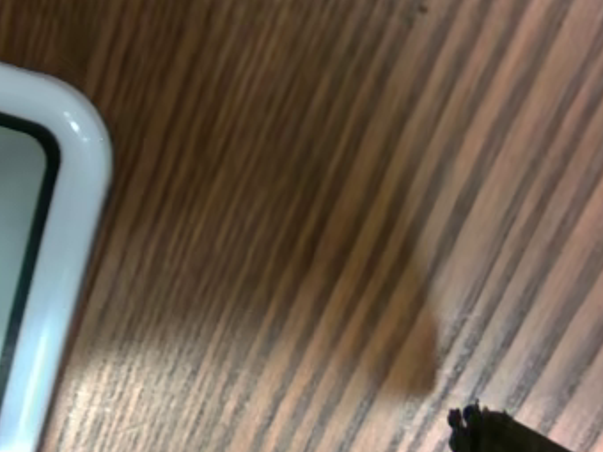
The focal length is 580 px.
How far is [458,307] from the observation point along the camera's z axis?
0.109 m

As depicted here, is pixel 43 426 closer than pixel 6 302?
No

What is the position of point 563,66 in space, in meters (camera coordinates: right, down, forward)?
(0.041, -0.025, 0.099)

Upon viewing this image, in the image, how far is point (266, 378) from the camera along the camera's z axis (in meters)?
0.108

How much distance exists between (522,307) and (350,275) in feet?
0.104

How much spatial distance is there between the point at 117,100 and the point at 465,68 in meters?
0.056

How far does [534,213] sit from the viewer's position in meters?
0.106

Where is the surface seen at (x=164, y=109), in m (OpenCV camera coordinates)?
(-0.023, -0.019, 0.092)

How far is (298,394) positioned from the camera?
110 mm

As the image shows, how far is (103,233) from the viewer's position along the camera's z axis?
0.317 ft

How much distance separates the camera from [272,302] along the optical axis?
4.11 inches

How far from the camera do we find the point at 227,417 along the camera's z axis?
0.110 meters

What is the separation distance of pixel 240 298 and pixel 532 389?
58mm

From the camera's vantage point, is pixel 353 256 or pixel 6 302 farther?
pixel 353 256

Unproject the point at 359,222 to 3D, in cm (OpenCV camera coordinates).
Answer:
(0.9, -0.1, 10.2)

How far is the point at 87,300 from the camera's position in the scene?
0.099 m

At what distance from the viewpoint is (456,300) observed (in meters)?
0.109

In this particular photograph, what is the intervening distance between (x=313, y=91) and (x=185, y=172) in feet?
0.081

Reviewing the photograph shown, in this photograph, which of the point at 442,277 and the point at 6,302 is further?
the point at 442,277

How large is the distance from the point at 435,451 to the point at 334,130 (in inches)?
2.61

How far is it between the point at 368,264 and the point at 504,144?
30 mm
